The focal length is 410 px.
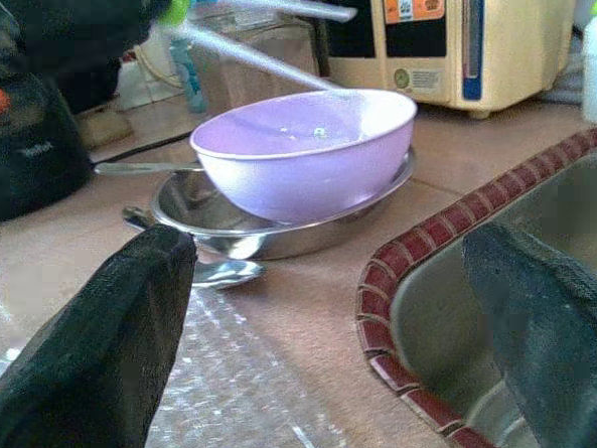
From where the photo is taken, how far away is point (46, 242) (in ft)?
1.077

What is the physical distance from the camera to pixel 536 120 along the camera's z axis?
361mm

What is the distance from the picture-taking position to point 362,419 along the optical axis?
14.4 centimetres

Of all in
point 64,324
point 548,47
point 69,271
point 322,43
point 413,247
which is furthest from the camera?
point 322,43

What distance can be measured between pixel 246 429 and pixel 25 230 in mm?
318

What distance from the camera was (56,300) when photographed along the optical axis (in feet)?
0.815

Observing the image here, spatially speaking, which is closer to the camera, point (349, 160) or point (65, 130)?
point (349, 160)

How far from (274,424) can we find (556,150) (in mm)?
294

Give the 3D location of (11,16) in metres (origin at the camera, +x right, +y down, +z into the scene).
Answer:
(-0.106, -0.076, 0.146)

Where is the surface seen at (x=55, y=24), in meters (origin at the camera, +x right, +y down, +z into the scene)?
(-0.095, -0.078, 0.155)

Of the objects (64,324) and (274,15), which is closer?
(64,324)

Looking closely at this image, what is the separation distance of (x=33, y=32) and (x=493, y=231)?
6.84 inches

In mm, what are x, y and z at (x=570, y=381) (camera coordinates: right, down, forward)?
(43, 25, 64)

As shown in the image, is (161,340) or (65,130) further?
(65,130)

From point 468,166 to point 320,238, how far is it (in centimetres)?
15.5

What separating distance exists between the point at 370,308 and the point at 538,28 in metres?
0.299

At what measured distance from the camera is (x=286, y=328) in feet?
0.620

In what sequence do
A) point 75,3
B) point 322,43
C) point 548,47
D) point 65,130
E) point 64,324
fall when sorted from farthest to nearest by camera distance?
point 322,43 → point 65,130 → point 548,47 → point 75,3 → point 64,324

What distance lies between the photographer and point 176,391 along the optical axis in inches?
6.66

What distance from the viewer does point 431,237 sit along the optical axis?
0.242m

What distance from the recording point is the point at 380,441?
13.6cm

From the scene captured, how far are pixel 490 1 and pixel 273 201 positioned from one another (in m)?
0.242

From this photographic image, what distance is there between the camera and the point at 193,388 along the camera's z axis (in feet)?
0.553
